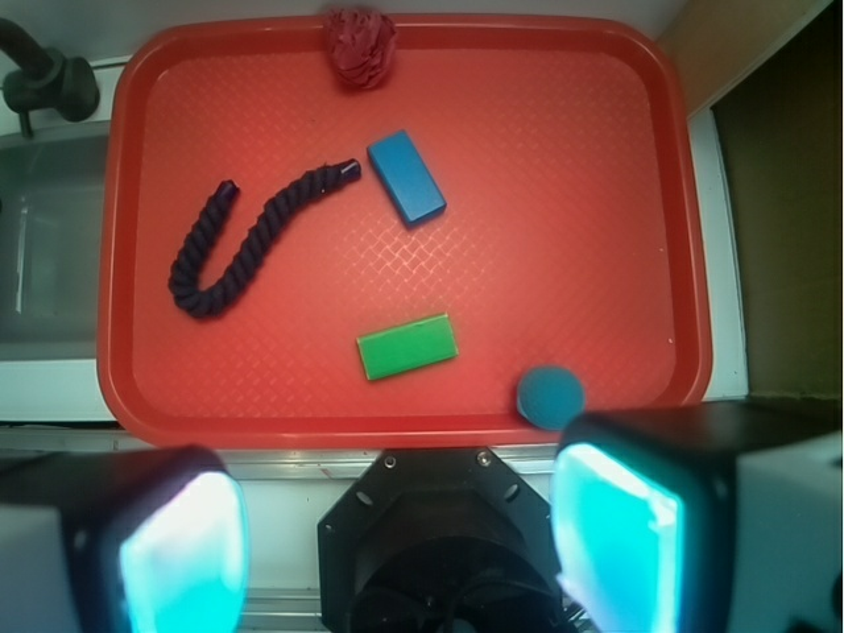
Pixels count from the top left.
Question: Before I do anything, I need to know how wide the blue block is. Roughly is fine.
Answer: 3 centimetres.

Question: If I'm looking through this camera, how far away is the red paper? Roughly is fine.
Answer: 30 centimetres.

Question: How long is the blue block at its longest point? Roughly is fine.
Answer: 7 centimetres.

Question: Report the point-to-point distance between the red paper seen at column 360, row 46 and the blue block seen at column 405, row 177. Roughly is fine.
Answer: 10 centimetres.

